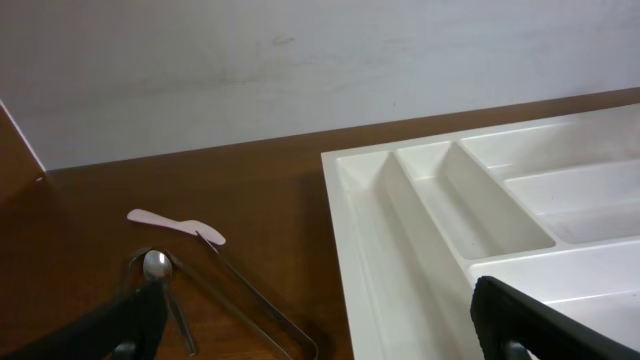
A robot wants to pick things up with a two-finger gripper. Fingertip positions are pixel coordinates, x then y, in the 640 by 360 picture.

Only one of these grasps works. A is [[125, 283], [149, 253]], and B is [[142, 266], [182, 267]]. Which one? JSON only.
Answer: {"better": "B", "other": "misses"}

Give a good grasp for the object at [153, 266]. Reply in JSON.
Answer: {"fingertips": [[147, 285], [171, 255]]}

